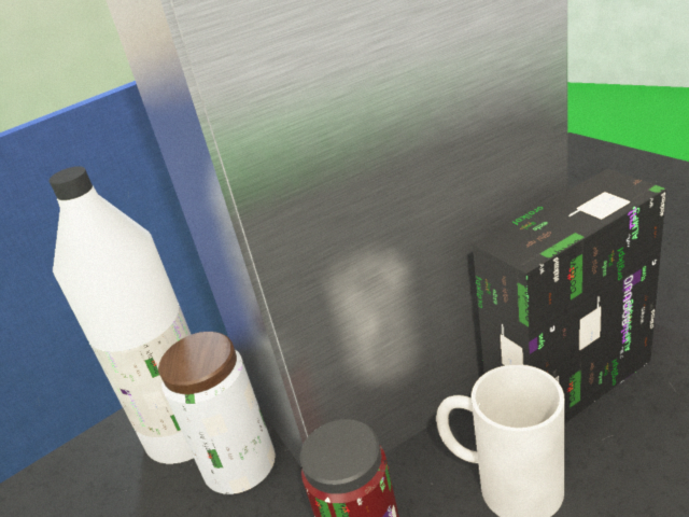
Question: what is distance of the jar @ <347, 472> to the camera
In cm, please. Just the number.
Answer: 49.2

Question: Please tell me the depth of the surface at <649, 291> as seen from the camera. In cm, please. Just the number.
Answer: 63.1

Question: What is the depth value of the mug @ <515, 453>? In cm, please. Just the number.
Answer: 51.9

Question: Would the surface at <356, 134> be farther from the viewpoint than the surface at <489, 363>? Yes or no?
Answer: No.

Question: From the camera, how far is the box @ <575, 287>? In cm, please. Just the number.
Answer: 56.1

